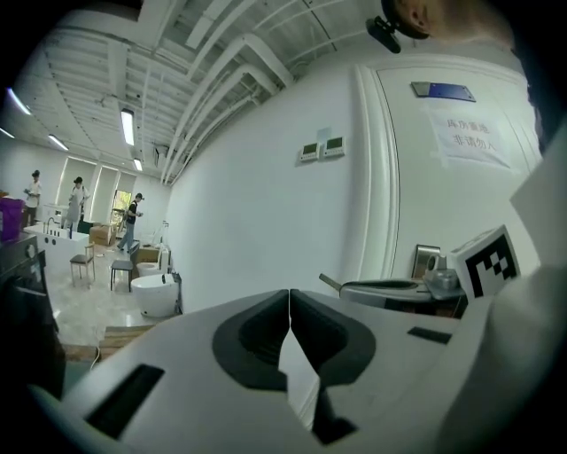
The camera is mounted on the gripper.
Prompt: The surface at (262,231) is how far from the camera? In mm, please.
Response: 635 mm or so.

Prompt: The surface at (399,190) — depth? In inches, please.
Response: Estimated at 12.8 in.

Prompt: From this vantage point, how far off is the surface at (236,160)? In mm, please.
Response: About 947 mm from the camera.

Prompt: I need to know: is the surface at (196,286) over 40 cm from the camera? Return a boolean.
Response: true

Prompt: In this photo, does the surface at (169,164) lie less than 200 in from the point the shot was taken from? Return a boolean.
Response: true

